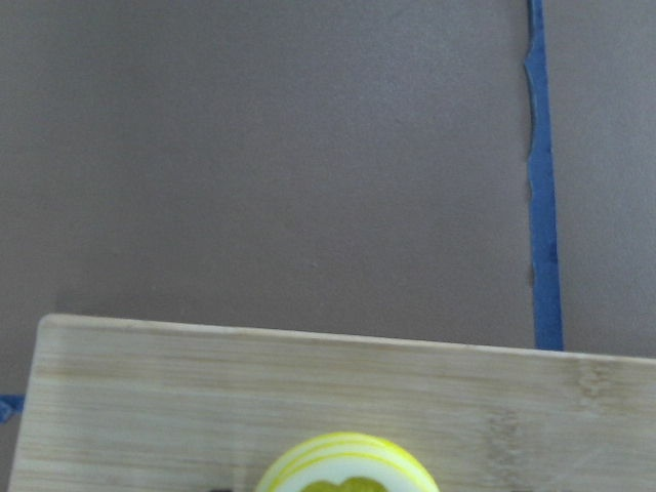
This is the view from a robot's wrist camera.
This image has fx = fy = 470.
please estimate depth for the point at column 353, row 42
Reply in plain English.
The camera is separated from the point at column 353, row 42 by 20.0 cm.

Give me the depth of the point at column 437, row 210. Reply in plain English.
Along the camera's viewing axis, the point at column 437, row 210 is 18.5 cm out.

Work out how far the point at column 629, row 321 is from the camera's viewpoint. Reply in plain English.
The distance from the camera to the point at column 629, row 321 is 17.6 cm.

